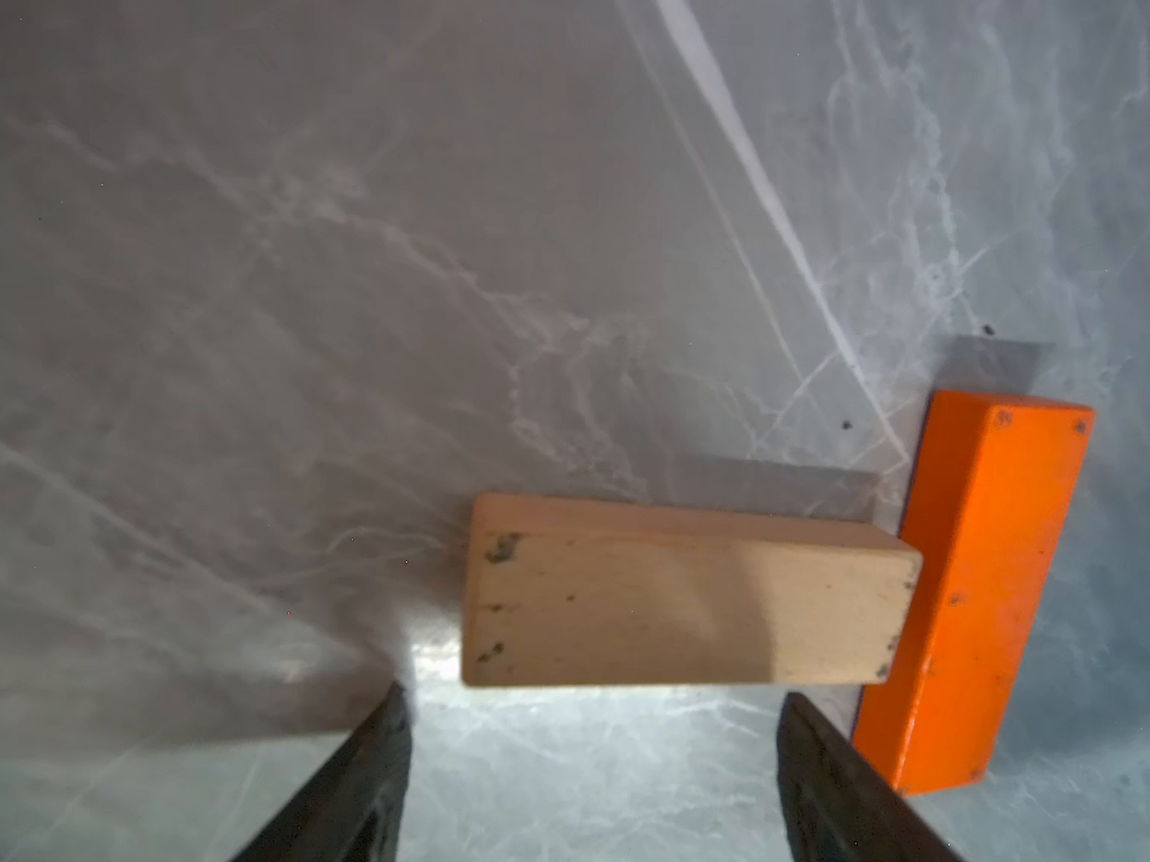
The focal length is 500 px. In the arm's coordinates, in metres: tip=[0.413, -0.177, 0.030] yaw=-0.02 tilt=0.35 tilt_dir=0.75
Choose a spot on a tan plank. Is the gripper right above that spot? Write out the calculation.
Tan plank: at (680, 612)
Spot straight below the gripper: (584, 679)
Offset right in the picture ≈ 0.015 m
Offset up in the picture ≈ 0.021 m
Picture right, in the arm's axes = (cos(yaw), sin(yaw)) = (cos(-0.02), sin(-0.02)) = (1.000, -0.020)
Picture up, in the arm's axes = (-sin(yaw), cos(yaw)) = (0.020, 1.000)
Move = offset right × picture right + offset up × picture up = 0.015 × (1.000, -0.020) + 0.021 × (0.020, 1.000) = (0.015, 0.021) m
Goal = tip + move = (0.413, -0.177) + (0.015, 0.021) = (0.428, -0.156) m
Distance to move = √(0.015² + 0.021²) = 0.026 m
Lined up (within 0.02 m)? 0.026 ≥ 0.02, so no
